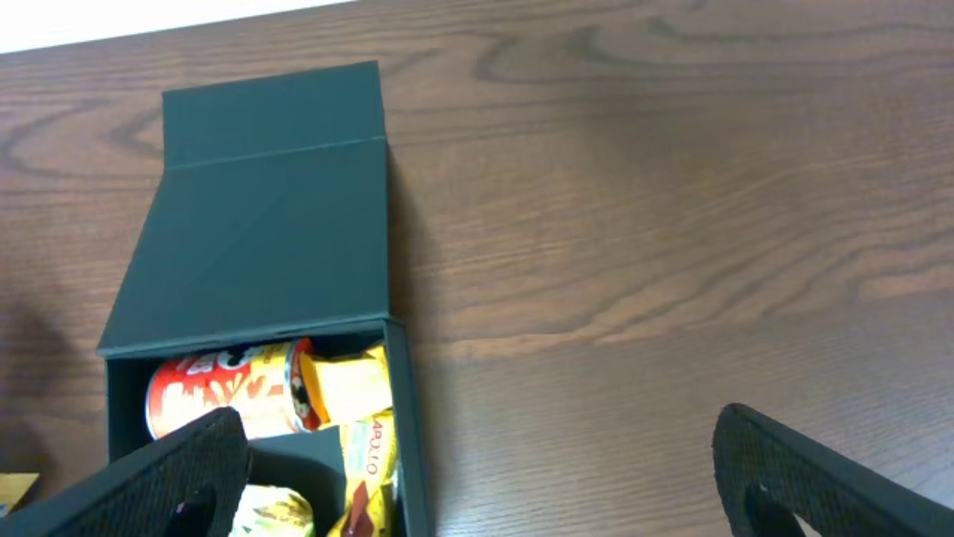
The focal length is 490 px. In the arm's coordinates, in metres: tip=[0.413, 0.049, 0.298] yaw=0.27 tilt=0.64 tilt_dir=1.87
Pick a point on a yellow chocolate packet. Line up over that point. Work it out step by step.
Yellow chocolate packet: pixel (368, 434)
Where the gripper would land: (481, 386)
Error right in the image ≈ -0.086 m
Error up in the image ≈ -0.035 m
Image right, in the arm's axes = (cos(yaw), sin(yaw)) = (cos(0.27), sin(0.27)) = (0.964, 0.267)
Image up, in the arm's axes = (-sin(yaw), cos(yaw)) = (-0.267, 0.964)
Move = error right * image right + error up * image up = -0.086 * (0.964, 0.267) + (-0.035) * (-0.267, 0.964) = (-0.074, -0.057) m
Target = tip + move = (0.413, 0.049) + (-0.074, -0.057) = (0.339, -0.008) m
Length of the move = sqrt((-0.074)^2 + (-0.057)^2) = 0.093 m
Already lined up (within 0.02 m)? 0.093 >= 0.02, so no
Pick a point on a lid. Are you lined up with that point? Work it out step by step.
Lid: pixel (260, 261)
Where the gripper would land: (481, 386)
Error right in the image ≈ -0.165 m
Error up in the image ≈ 0.091 m
Image right, in the arm's axes = (cos(yaw), sin(yaw)) = (cos(0.27), sin(0.27)) = (0.964, 0.267)
Image up, in the arm's axes = (-sin(yaw), cos(yaw)) = (-0.267, 0.964)
Move = error right * image right + error up * image up = -0.165 * (0.964, 0.267) + 0.091 * (-0.267, 0.964) = (-0.183, 0.044) m
Target = tip + move = (0.413, 0.049) + (-0.183, 0.044) = (0.230, 0.093) m
Length of the move = sqrt((-0.183)^2 + 0.044^2) = 0.188 m
Lined up (within 0.02 m)? 0.188 >= 0.02, so no
